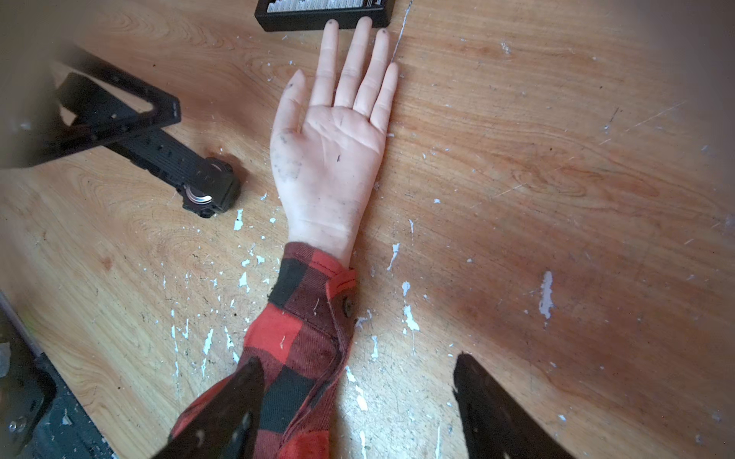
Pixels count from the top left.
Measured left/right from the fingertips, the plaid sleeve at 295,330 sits 4.1 cm left.
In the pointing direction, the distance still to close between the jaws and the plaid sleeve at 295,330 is 5.1 cm.
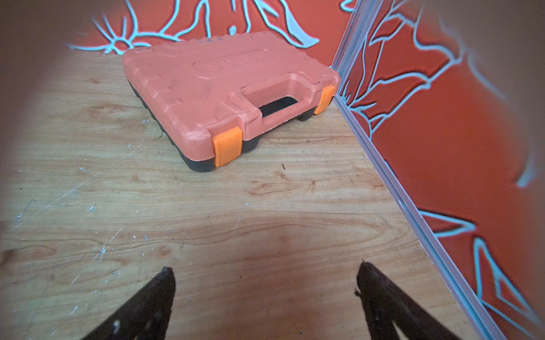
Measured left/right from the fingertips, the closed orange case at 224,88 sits 5.2 cm left.
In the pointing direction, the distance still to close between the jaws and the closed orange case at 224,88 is 18.1 cm.
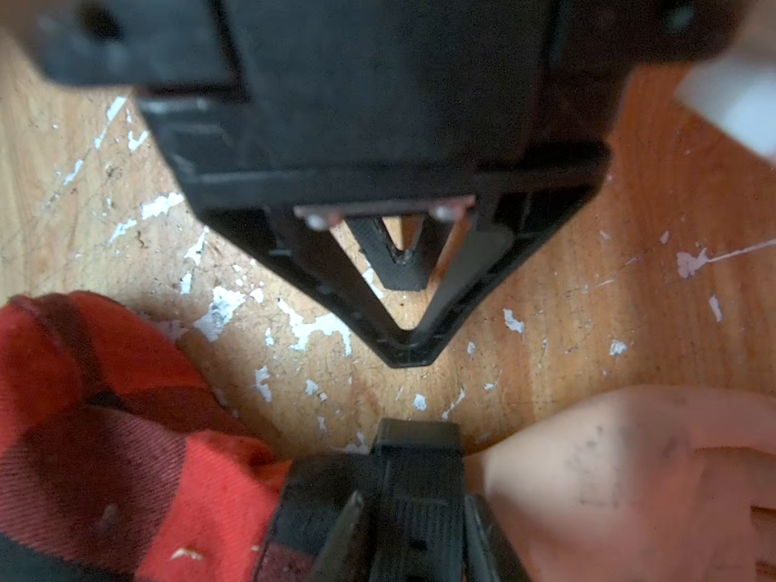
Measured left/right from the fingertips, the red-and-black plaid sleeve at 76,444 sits 10.5 cm left.
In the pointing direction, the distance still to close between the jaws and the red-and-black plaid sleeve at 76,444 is 1.9 cm.
